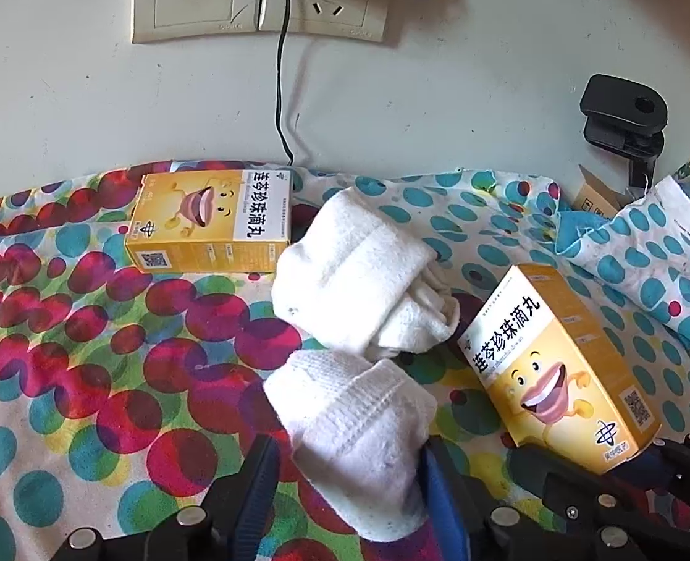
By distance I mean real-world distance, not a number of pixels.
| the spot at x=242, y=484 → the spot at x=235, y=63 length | 252 millimetres. |
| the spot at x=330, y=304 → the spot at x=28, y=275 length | 198 millimetres. |
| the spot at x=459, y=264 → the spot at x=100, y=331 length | 212 millimetres. |
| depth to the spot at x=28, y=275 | 179 millimetres. |
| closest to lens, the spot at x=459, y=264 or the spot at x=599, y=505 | The spot at x=599, y=505. |
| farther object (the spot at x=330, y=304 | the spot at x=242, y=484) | The spot at x=330, y=304. |
